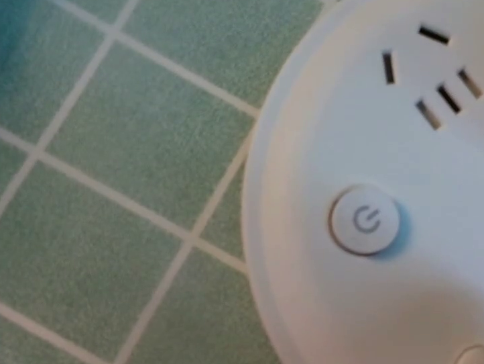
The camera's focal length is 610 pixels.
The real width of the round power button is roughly 1.4 cm.
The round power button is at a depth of 12.6 cm.
